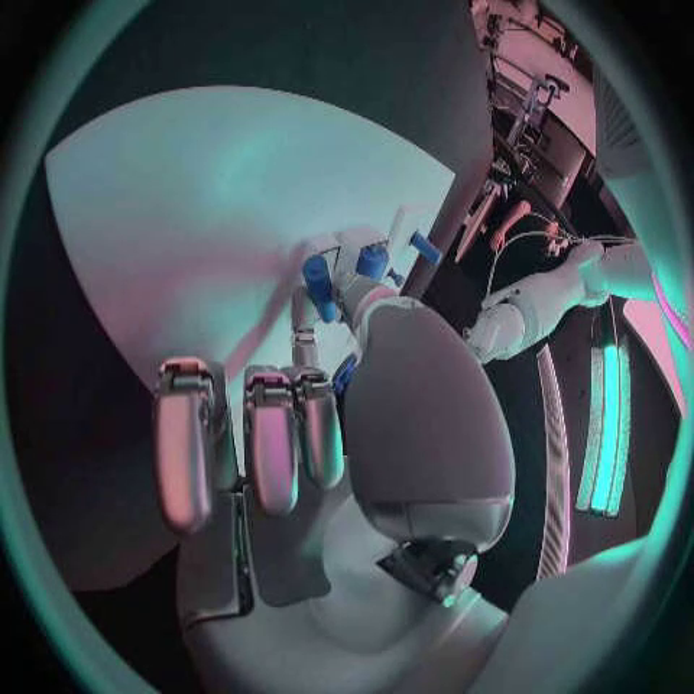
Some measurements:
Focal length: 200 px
How far back from the lens is the point at <365, 193>?
(A) 12.3 centimetres (B) 4.3 centimetres (C) 6.1 centimetres (D) 8.6 centimetres
-> (A) 12.3 centimetres
Depth estimate for the point at <236, 217>, please.
(A) 7.2 centimetres (B) 47.8 centimetres (C) 13.5 centimetres (D) 25.4 centimetres
-> (A) 7.2 centimetres
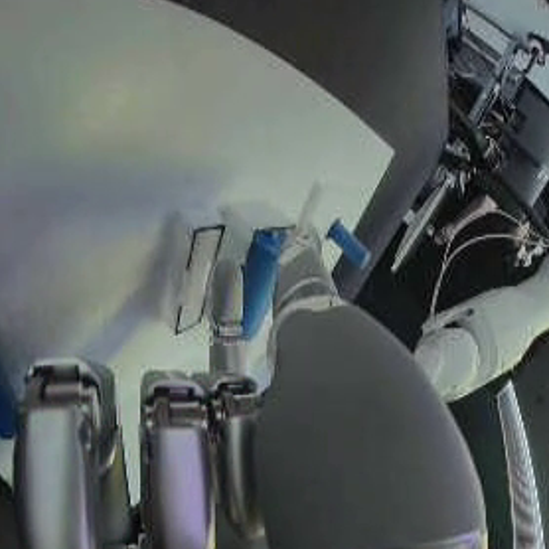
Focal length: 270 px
How far back from the lens is the point at <232, 97>?
(A) 2.3 centimetres (B) 22.2 centimetres (C) 4.9 centimetres (D) 10.5 centimetres
-> (D) 10.5 centimetres
Depth estimate for the point at <87, 190>, please.
(A) 57.7 centimetres (B) 29.6 centimetres (C) 15.1 centimetres (D) 7.8 centimetres
-> (D) 7.8 centimetres
